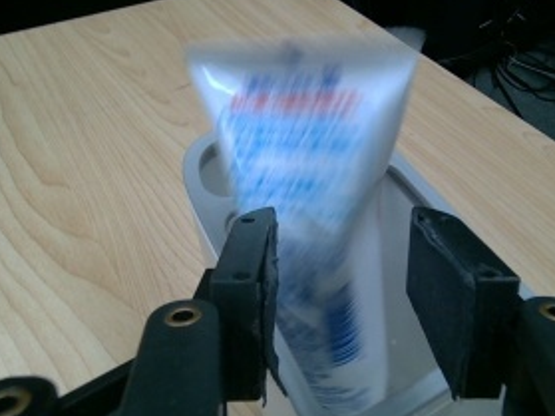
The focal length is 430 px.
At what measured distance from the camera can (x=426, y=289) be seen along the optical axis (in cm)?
8.6

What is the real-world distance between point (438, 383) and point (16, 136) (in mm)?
342

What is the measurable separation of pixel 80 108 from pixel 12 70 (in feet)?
0.28

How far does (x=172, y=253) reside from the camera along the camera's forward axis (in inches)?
10.50

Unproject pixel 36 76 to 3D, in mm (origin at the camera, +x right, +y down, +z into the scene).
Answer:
(-204, -112, 382)

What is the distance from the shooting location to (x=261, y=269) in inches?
3.06

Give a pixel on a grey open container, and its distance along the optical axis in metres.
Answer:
[203, 176], 0.155 metres

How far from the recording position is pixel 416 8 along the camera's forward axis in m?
1.43

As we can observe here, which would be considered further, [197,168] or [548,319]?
[197,168]

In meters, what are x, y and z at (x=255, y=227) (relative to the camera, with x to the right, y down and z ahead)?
(-0.004, 0.004, 0.091)

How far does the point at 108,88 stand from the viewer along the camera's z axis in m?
0.37

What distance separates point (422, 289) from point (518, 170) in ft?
0.94

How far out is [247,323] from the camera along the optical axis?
0.238ft

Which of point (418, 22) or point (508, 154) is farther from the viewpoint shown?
point (418, 22)

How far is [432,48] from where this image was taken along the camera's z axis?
59.74 inches

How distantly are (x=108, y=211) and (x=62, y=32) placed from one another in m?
0.24

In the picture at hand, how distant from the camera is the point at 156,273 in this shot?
258 millimetres

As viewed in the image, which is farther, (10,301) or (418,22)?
(418,22)
